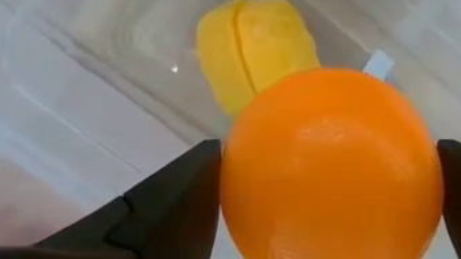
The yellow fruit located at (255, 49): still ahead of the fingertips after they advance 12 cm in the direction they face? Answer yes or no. no
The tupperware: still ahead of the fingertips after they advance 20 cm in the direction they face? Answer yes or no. no
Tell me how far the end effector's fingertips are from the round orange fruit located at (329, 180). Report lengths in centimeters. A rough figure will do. It measures 2 cm.
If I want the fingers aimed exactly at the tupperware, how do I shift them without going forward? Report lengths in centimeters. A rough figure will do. Move the gripper 15 cm left and 0 cm up.
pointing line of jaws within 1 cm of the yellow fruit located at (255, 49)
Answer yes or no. no
